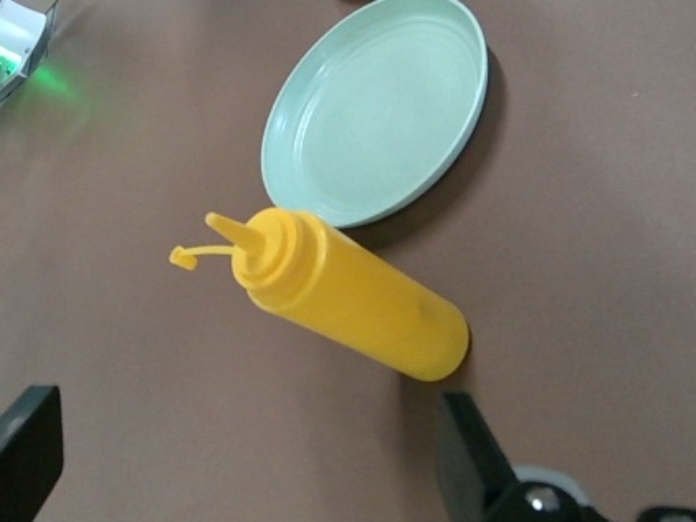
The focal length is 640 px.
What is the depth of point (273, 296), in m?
0.277
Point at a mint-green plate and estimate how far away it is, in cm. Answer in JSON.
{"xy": [376, 111], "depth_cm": 48.4}
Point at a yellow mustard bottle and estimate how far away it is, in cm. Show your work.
Position in the image: (301, 268)
Edge pixels: (307, 327), (351, 240)
Size in the image = √((351 - 307)² + (327 - 240)²) = 97 px
True size ≈ 4.4 cm
Distance from the camera = focal length × true size / size in the image = 640 × 4.4 / 97 = 29.0 cm
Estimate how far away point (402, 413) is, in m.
0.361
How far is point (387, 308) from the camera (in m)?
0.305
